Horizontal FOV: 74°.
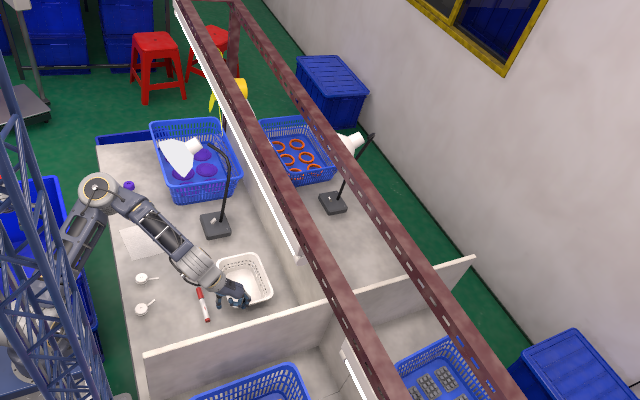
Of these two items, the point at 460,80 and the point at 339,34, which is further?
the point at 339,34

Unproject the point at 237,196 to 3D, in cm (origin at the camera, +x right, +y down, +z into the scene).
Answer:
(-36.3, -1.5, 187.8)

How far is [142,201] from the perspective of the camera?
114.5 cm

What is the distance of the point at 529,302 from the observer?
8.177 ft

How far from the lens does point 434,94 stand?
290.4cm

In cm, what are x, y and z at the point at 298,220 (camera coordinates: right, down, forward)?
(-4.6, 4.4, 91.5)

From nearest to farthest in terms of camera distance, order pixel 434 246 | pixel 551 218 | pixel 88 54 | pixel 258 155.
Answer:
pixel 258 155 → pixel 551 218 → pixel 434 246 → pixel 88 54

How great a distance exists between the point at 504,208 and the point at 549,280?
1.530ft

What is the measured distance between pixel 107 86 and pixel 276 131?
2.006 metres

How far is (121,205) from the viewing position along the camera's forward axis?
112.7 cm

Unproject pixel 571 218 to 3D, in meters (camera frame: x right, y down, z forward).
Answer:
(1.282, 0.094, 2.179)

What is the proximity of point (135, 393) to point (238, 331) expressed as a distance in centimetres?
110.3

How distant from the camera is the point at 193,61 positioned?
144.33 inches

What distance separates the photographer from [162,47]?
3175mm

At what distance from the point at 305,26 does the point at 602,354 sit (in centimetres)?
375.1

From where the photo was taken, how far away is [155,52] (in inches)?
124.36

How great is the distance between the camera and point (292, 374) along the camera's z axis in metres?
1.260

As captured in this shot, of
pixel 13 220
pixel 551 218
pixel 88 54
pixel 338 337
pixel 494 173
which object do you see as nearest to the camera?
pixel 338 337

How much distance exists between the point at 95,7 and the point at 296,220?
4.503m

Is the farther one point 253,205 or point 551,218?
point 551,218

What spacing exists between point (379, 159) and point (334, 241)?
1819 mm

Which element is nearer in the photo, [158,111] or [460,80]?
[460,80]

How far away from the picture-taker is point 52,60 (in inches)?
130.12
